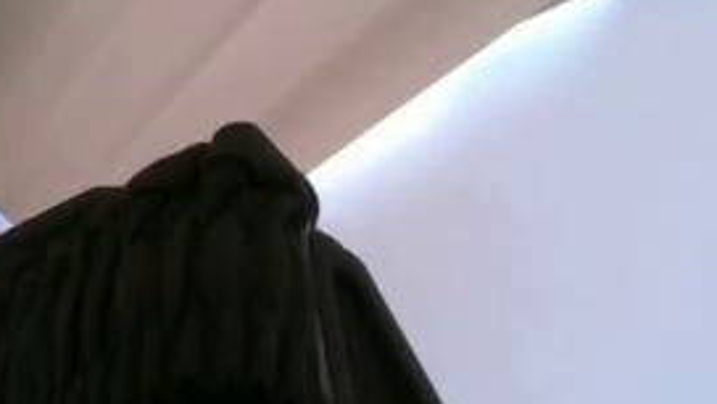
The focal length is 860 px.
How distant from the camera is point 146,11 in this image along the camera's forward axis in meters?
0.96

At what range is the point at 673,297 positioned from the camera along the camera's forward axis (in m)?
0.74

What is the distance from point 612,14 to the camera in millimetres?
934

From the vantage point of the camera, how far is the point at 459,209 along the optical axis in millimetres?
969

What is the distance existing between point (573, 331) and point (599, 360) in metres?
0.04

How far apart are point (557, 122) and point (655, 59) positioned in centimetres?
10.5

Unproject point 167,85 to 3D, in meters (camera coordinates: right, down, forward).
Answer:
(-0.236, -0.143, 1.061)

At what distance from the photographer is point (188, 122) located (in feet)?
3.67

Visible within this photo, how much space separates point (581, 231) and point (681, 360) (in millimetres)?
166

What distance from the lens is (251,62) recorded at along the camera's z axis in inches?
40.62

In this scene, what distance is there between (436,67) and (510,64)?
8.0 centimetres

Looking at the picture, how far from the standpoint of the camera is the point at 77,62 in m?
1.02

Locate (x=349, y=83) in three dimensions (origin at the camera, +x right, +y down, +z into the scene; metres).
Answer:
(-0.014, -0.139, 1.060)

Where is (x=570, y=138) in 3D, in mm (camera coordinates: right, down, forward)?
(204, -59, 900)

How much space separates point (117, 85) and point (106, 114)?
2.34 inches

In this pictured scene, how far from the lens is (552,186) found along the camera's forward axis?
889 mm

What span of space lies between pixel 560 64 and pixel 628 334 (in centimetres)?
32.2

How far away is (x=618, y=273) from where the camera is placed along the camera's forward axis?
2.581ft
